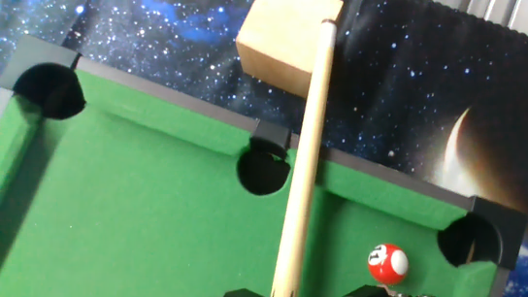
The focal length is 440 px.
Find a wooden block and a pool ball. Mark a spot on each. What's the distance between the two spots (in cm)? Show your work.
Wooden block: at (279, 32), depth: about 30.5 cm
Pool ball: at (386, 262), depth: about 26.9 cm
Difference across the image: about 16.7 cm
Depth difference = 30.5 - 26.9 = 3.6 cm
Straight-line distance = sqrt(difference across the image^2 + depth difference^2) = sqrt(16.7^2 + 3.6^2) = 17.1 cm
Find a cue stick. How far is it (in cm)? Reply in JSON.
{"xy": [285, 285], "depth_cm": 25.6}
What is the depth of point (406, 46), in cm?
37.1
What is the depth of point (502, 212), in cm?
28.3
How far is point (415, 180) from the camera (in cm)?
28.4
